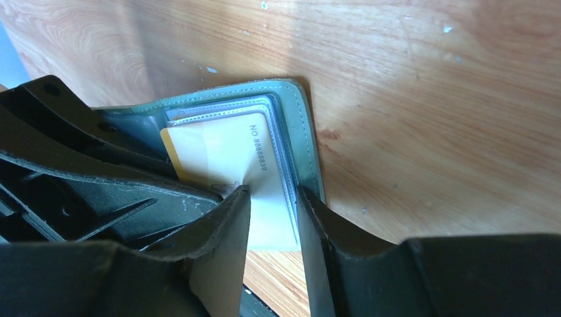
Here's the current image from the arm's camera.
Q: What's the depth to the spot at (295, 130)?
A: 12.9 cm
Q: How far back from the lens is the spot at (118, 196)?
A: 14.4 cm
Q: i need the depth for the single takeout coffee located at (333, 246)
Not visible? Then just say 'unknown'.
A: unknown
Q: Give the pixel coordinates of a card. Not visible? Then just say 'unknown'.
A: (228, 148)
